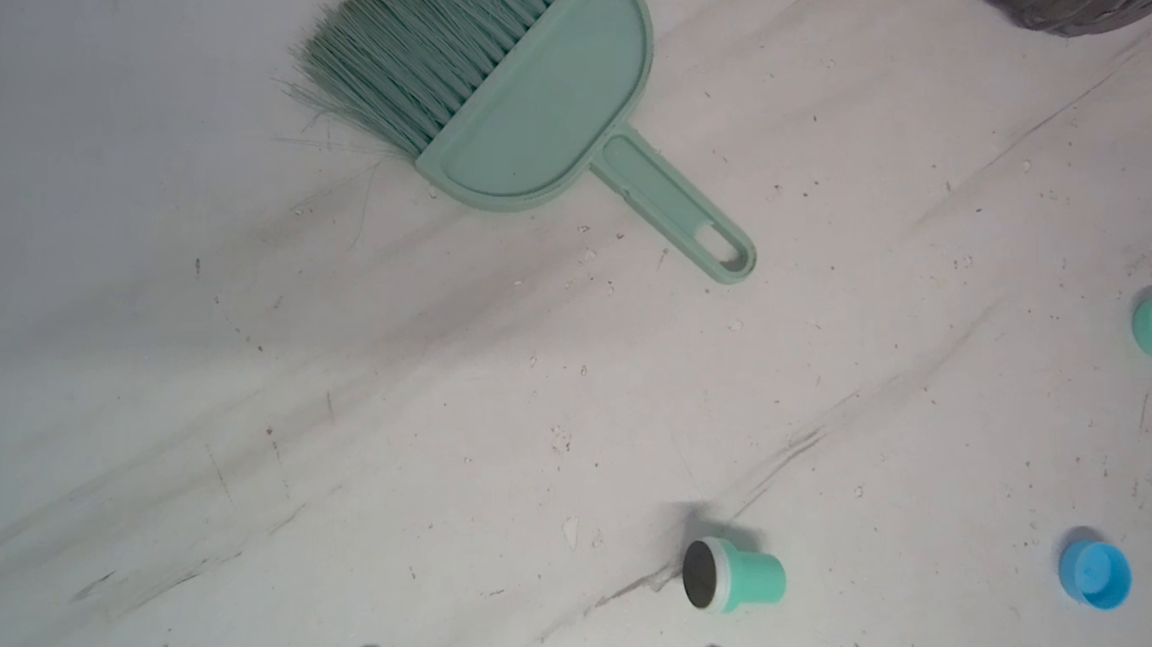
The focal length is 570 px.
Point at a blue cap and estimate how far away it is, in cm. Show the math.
Pixel: (1095, 572)
Opposite edges: (1085, 603), (1105, 544)
Span in the image = √((1105 − 1085)² + (603 − 544)²) = 62 px
True span ≈ 2.6 cm
Depth = focal length × true span ÷ span in the image = 570 × 2.6 ÷ 62 = 23.9 cm
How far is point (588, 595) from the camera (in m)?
0.229
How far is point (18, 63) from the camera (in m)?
0.227
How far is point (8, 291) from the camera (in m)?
0.219
